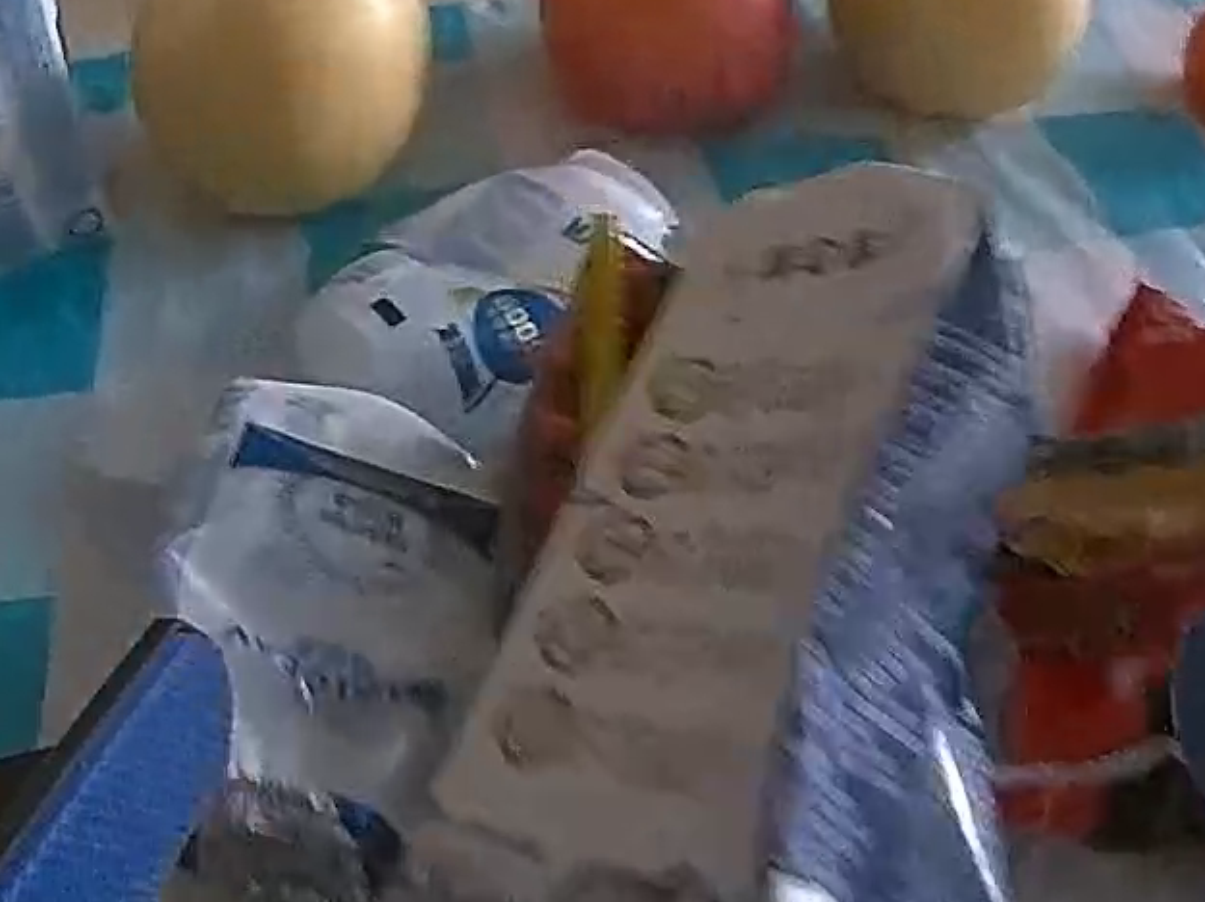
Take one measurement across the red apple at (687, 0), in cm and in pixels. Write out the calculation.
True size ≈ 6.9 cm
Opposite edges: (542, 0), (791, 0)
Apparent size = 791 - 542 = 249 px
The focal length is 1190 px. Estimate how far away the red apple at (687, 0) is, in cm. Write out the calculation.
Distance = focal length * true size / apparent size = 1190 * 6.9 / 249 = 33.0 cm
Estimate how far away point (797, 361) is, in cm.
16.3
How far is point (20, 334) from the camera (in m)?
0.268
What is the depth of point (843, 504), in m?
0.140
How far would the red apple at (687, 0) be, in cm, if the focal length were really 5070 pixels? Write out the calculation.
Distance = focal length * true size / apparent size = 5070 * 6.9 / 249 = 140.5 cm
